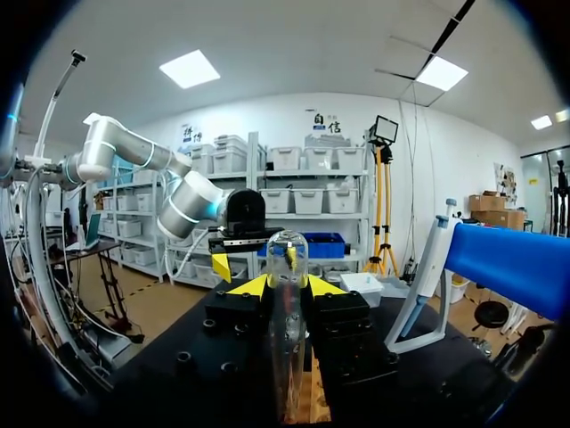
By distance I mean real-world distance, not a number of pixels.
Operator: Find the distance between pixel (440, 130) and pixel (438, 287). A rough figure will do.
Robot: Around 2.4 m
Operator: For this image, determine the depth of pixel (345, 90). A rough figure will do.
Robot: Around 2.2 m
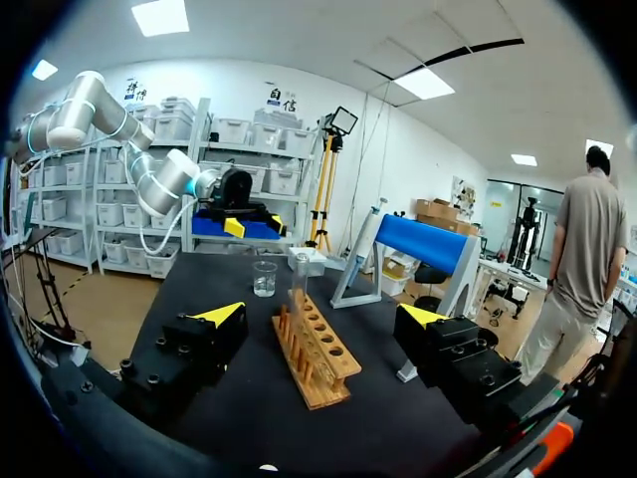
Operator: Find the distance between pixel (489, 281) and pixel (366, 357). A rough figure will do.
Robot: Around 2.2 m
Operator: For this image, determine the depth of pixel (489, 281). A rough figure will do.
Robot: Around 1.7 m
